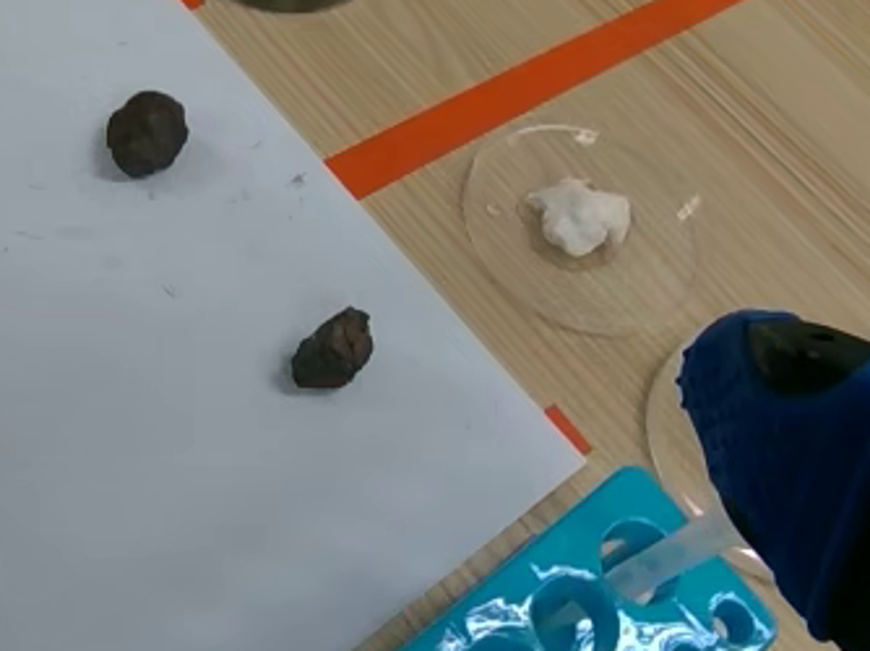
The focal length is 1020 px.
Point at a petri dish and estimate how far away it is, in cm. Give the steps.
Pixel: (618, 287)
Edge pixels: (470, 172), (692, 283)
Size in pixels = √((692 − 470)² + (283 − 172)²) = 248 px
Actual size ≈ 8.9 cm
Distance from the camera = focal length × actual size ÷ size in pixels = 1020 × 8.9 ÷ 248 = 36.6 cm
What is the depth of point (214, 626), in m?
0.272
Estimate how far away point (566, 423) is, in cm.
32.8
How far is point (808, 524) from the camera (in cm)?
9.7
